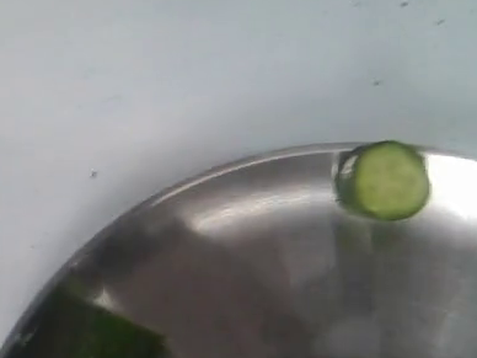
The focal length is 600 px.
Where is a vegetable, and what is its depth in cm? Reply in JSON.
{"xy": [382, 182], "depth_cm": 20.4}
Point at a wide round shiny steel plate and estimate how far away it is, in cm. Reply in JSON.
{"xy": [263, 281], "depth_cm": 21.7}
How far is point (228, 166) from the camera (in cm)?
23.0
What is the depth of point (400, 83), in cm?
24.2
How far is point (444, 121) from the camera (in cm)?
23.2
